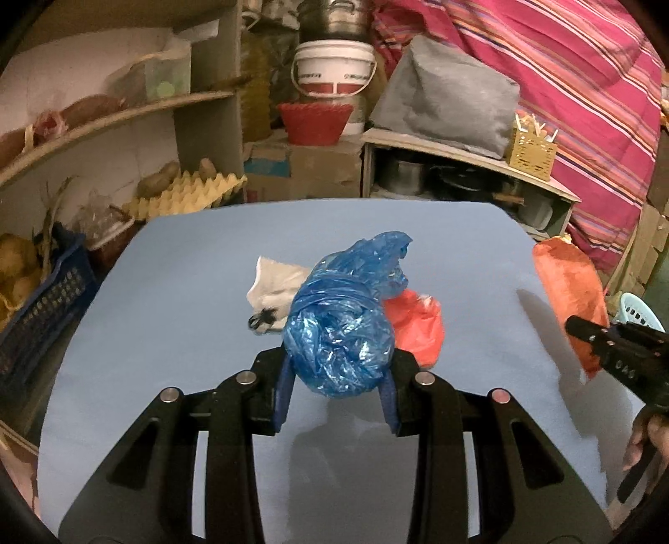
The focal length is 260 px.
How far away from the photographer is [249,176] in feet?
2.394

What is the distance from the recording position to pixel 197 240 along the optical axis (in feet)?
1.118

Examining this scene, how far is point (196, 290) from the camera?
266 mm

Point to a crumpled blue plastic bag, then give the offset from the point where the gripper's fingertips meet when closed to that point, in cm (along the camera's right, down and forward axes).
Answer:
(341,331), offset (0.3, -1.1, -3.6)

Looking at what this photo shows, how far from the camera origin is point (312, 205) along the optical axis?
41.8 cm

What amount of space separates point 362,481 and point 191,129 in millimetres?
911

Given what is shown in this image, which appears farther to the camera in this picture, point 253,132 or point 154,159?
point 253,132

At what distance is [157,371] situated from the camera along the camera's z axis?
181mm

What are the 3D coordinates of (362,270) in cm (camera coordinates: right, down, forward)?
(1.5, 0.2, 13.8)

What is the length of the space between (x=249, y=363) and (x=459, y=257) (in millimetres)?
294

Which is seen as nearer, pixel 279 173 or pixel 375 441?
pixel 375 441

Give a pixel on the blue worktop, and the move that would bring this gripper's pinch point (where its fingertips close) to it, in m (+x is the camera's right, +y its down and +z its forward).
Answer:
(188, 260), offset (-0.195, -0.043, 0.177)

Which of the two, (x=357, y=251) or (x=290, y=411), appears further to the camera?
(x=290, y=411)

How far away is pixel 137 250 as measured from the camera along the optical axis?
12.71 inches

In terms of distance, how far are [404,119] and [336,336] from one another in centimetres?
93.8

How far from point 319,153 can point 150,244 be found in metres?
0.481

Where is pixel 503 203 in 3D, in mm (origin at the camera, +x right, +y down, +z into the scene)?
(649, -240, 819)

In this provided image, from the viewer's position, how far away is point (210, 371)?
0.191 m

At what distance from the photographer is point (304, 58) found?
0.708 metres
